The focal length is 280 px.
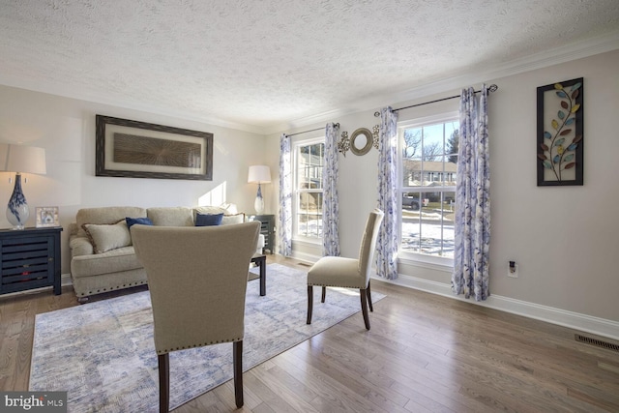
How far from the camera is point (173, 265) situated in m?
1.36

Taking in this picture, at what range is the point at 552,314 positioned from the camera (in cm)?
257

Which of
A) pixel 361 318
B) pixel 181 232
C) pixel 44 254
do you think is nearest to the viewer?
pixel 181 232

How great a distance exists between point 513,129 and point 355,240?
7.57ft

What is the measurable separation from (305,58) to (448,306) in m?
2.96

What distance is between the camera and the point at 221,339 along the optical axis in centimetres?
152

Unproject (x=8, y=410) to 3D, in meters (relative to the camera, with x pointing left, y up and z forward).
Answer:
(1.57, -1.07, 1.44)

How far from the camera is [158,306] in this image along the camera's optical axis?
140cm

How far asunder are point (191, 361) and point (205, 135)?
12.5 ft

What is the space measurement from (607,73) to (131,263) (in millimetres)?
4931

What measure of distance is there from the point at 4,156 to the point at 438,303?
4.91 m

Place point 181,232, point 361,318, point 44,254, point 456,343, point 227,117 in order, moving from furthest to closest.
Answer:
point 227,117 > point 44,254 > point 361,318 > point 456,343 > point 181,232

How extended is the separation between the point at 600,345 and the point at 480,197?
1465 mm

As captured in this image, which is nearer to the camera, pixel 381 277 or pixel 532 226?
pixel 532 226

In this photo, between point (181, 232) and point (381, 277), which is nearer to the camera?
point (181, 232)

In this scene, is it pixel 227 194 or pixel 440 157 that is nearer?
pixel 440 157

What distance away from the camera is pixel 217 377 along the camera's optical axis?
1742 mm

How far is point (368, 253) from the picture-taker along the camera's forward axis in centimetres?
244

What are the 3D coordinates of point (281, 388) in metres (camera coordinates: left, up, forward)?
(0.17, -1.09, 1.66)

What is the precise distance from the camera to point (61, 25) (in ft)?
7.18

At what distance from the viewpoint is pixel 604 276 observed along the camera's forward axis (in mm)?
2352

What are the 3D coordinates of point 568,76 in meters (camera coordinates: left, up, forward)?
(-2.35, 1.18, 2.50)

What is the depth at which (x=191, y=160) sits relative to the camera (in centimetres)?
463
